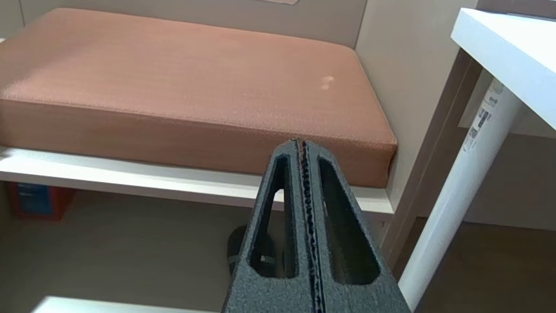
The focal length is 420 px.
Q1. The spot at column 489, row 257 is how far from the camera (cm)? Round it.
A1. 114 centimetres.

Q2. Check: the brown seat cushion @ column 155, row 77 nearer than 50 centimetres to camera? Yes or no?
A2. No.

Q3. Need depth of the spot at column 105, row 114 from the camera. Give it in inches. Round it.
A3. 23 inches.

